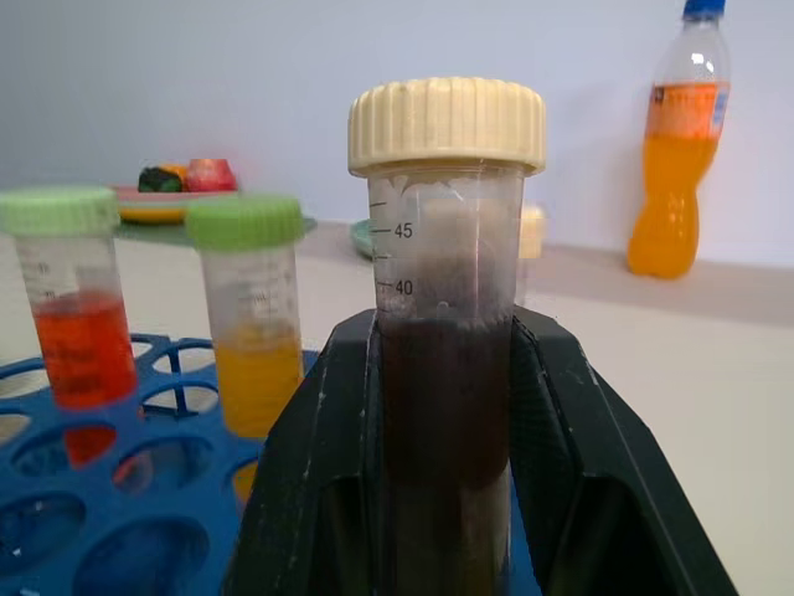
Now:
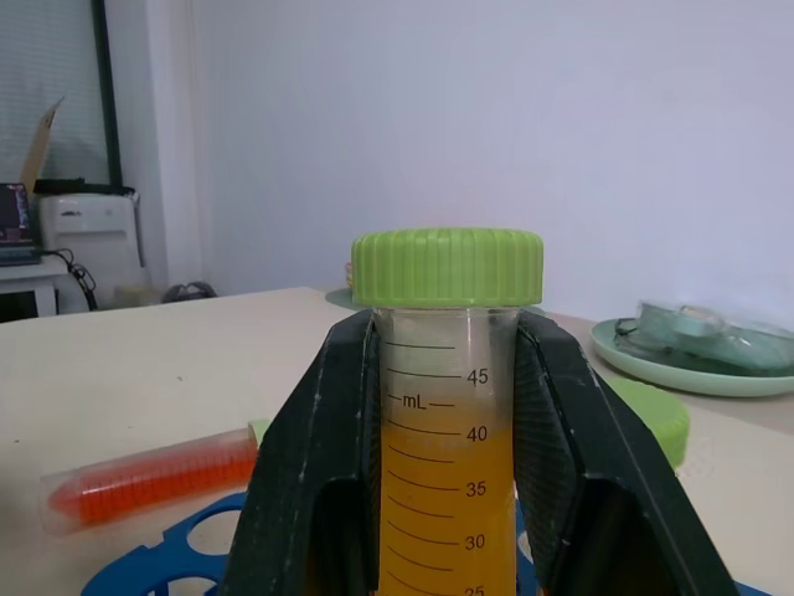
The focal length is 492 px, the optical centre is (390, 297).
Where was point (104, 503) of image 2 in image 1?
out of view
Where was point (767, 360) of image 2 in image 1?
hidden
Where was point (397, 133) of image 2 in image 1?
[145, 42]
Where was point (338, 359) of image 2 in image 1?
on the gripper
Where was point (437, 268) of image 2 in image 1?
moved
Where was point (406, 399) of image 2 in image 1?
moved
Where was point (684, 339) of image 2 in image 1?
hidden
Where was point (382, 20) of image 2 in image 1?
out of view
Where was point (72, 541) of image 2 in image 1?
out of view
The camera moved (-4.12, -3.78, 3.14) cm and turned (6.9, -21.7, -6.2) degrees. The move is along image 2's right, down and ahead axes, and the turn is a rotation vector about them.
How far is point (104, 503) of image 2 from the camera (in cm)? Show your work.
Match in image 1: out of view, so can't triangulate
Estimated depth ≈ 24.2 cm
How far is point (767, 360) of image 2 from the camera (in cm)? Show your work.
Match in image 1: hidden, so can't triangulate
Estimated depth ≈ 41.8 cm
